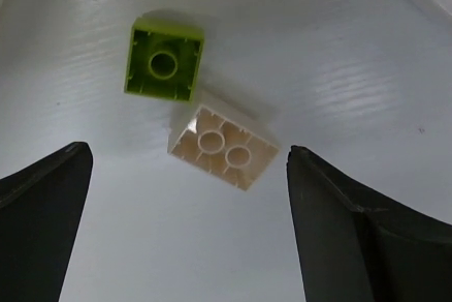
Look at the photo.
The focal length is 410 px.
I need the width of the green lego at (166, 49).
3.1 cm
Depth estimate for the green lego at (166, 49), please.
17.8 cm
